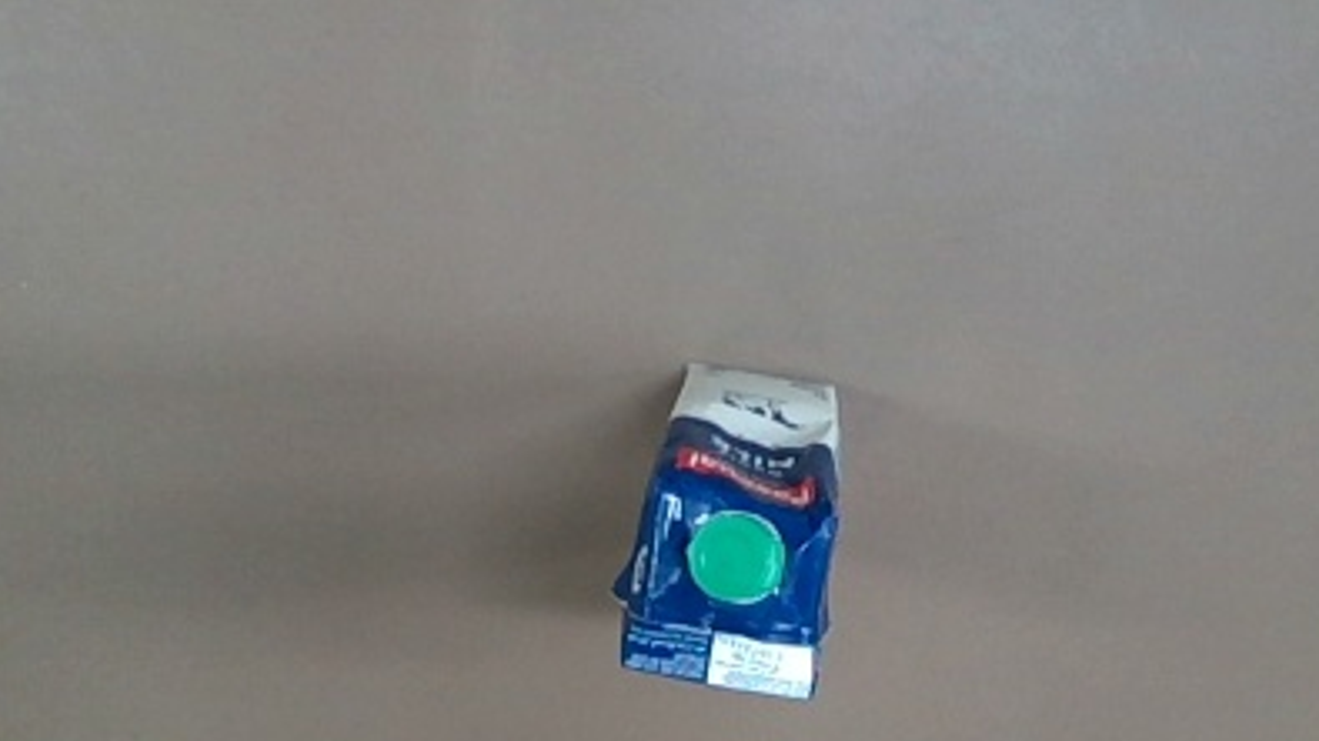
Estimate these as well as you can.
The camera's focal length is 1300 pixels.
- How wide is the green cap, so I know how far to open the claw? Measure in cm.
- 3.3 cm
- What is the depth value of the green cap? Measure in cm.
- 45.5 cm
